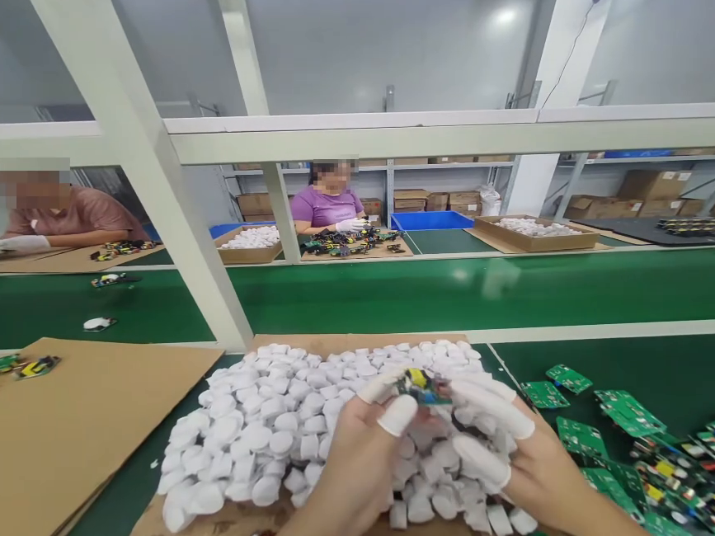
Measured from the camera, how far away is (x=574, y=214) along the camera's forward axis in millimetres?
3366

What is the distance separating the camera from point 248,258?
87.3cm

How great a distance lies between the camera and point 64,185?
3.662ft

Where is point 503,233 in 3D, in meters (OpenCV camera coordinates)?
(0.555, -0.177, 0.949)

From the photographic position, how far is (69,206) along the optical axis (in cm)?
118.2

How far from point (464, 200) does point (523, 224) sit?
2.539m

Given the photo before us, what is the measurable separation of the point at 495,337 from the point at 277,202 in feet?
2.200

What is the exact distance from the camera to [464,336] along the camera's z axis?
1.517 ft

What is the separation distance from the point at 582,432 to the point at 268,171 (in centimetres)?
85.4

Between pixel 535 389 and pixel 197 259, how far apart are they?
500mm

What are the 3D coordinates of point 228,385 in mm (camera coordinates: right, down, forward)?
(-149, 179, 315)

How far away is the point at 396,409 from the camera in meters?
0.202

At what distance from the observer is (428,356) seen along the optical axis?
38.6cm

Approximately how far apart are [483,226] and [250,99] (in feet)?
3.172

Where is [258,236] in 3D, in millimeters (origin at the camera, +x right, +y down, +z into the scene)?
(-406, -175, 1073)

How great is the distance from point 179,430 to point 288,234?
609 millimetres

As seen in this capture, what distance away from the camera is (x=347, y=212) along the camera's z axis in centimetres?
137.3

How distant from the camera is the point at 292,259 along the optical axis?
842 millimetres
